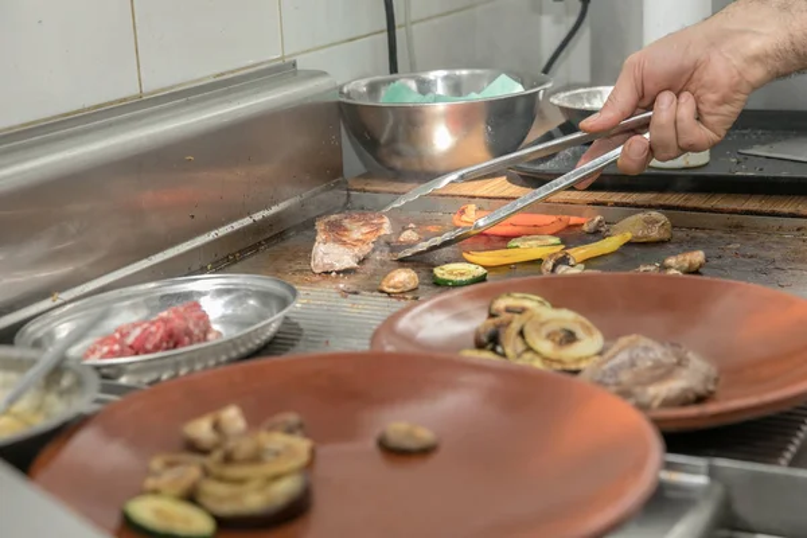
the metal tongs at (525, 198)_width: 0.04 metres
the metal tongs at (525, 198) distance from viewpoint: 1.52 metres
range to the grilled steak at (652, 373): 1.12 metres
